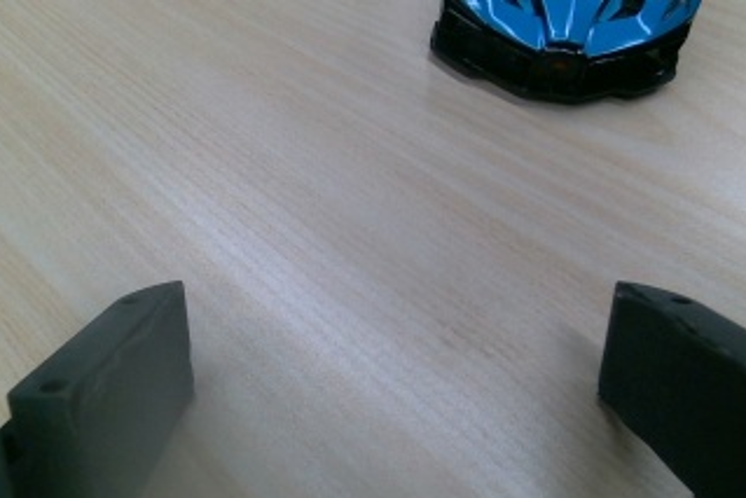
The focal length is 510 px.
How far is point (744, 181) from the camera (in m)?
0.126
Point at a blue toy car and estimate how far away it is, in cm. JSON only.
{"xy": [569, 52], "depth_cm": 12.6}
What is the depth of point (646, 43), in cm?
12.6
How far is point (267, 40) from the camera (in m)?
0.152
